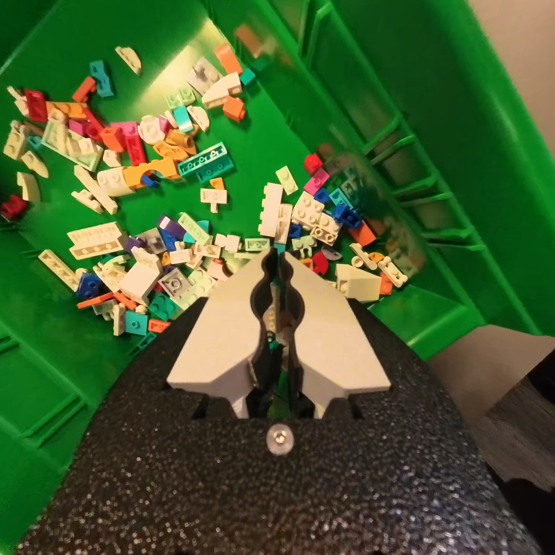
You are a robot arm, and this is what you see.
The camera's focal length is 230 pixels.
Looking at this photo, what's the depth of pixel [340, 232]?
Approximately 6.2 inches.
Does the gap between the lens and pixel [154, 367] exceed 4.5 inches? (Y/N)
N.
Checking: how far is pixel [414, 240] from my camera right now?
Approximately 4.6 inches.
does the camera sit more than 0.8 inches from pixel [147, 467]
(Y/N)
Y.
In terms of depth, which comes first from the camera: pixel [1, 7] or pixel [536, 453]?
Pixel [1, 7].
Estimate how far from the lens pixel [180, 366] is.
Approximately 2.7 inches.
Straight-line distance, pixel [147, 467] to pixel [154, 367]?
Approximately 1.1 inches.
